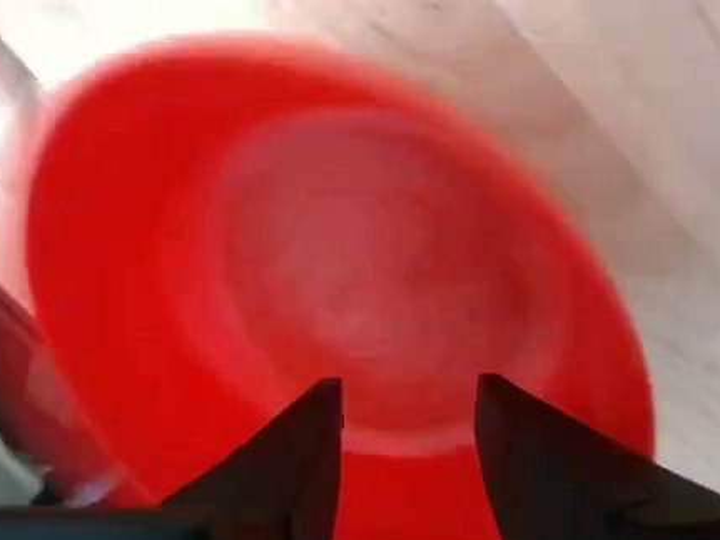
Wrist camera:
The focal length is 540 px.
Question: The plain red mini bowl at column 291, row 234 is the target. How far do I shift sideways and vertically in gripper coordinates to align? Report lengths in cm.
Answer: left by 2.5 cm and up by 2.6 cm

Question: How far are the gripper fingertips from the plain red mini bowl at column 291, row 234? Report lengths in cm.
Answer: 4.7 cm

